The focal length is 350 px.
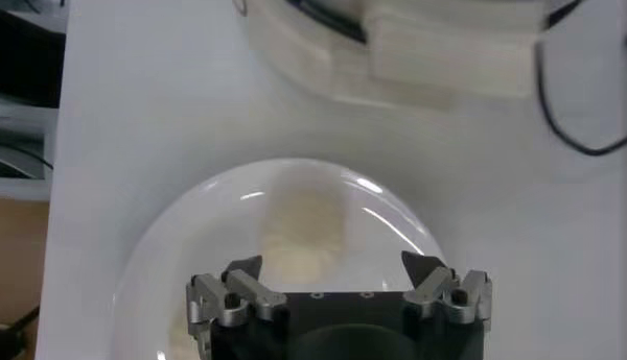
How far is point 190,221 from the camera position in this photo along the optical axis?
0.311m

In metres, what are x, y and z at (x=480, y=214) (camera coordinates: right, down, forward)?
(0.173, 0.036, 0.354)

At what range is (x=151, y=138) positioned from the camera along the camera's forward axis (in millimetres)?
327

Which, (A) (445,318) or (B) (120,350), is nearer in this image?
(A) (445,318)

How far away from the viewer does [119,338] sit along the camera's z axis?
11.69 inches

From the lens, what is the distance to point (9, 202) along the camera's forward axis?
37.69 inches

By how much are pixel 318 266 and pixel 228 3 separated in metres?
0.273

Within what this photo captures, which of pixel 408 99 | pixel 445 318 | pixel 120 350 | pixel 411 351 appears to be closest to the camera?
pixel 411 351

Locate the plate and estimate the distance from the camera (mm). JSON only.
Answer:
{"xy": [160, 265], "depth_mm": 308}

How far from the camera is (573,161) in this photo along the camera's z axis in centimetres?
36.6

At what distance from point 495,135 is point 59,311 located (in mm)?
455

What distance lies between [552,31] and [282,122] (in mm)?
314

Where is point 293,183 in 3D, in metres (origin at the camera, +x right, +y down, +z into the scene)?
(-0.019, 0.003, 0.321)

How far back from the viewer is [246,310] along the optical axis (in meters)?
0.148

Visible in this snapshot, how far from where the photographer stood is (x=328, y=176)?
32.0 centimetres

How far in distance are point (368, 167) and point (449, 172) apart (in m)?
0.087

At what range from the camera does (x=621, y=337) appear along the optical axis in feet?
1.185

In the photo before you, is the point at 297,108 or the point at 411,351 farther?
the point at 297,108
